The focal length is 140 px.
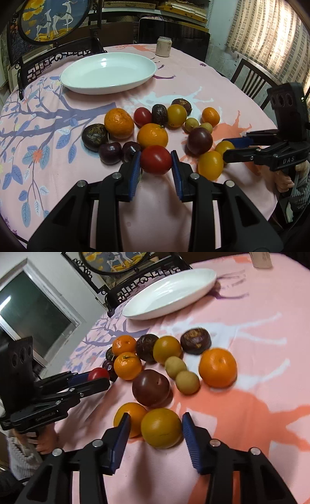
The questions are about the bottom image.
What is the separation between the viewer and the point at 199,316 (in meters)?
0.217

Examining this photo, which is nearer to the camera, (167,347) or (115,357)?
(167,347)

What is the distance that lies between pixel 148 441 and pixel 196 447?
49mm

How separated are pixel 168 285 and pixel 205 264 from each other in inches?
9.44

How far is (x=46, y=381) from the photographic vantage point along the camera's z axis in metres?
0.173

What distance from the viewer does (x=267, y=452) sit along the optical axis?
0.072 meters

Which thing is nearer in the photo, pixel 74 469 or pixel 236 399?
pixel 74 469

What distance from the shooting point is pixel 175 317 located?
25.1 centimetres

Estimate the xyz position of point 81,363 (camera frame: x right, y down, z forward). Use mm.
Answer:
(-227, -45, 394)

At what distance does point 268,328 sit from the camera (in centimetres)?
13.0

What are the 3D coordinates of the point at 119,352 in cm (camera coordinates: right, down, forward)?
(-6.0, -4.4, 22.9)

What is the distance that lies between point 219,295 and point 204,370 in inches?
7.97

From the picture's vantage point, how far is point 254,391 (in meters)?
0.108

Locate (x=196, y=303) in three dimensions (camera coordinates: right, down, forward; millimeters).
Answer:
(84, -151, 247)

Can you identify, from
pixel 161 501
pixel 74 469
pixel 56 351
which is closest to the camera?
pixel 74 469

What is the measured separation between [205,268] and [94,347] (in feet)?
1.580

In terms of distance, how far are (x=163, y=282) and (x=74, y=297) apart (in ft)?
4.030

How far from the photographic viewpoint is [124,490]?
11.2 centimetres

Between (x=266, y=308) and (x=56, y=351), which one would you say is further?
(x=56, y=351)

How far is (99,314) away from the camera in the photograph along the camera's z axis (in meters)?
1.351

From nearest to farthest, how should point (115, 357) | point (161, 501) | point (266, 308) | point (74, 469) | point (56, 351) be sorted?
point (74, 469), point (161, 501), point (266, 308), point (115, 357), point (56, 351)

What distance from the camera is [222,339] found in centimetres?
16.4

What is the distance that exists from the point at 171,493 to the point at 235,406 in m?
0.097
